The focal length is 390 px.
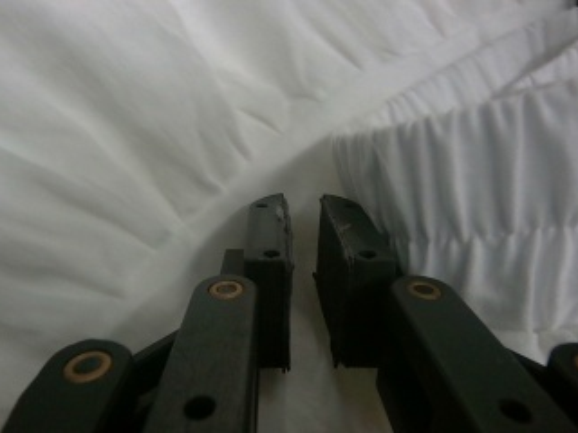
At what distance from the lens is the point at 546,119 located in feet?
0.488

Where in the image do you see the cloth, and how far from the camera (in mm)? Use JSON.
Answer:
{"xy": [65, 163], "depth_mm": 111}

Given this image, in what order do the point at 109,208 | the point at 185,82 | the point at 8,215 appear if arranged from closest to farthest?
the point at 8,215, the point at 109,208, the point at 185,82

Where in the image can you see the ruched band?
(517, 181)

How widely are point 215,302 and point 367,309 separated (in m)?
0.033

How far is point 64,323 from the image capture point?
94mm

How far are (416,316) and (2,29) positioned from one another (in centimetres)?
15.3

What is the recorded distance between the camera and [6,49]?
125 millimetres

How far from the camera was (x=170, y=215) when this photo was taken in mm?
135

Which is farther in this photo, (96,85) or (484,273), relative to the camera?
(484,273)

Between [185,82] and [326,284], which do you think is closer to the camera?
[326,284]

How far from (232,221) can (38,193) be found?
0.062 metres

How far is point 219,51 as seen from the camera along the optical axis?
161mm

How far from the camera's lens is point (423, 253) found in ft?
0.479

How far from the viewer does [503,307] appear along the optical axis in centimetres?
15.4

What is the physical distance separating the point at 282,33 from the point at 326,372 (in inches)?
5.48

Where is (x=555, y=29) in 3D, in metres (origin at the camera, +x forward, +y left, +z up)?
(0.235, -0.154, 0.108)

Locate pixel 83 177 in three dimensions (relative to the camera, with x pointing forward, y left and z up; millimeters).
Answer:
(114, 62, 12)

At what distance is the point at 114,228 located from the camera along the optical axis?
0.384 ft
